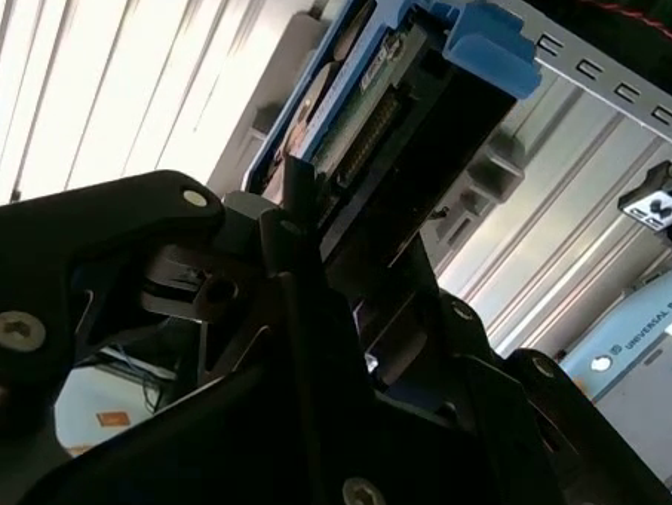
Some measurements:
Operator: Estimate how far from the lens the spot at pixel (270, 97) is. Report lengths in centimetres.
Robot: 44.3 cm.
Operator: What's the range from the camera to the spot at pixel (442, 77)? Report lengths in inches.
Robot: 4.8 in.
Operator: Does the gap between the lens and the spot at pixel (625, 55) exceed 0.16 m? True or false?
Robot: True.
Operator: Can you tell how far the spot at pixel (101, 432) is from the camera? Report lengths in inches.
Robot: 62.8 in.
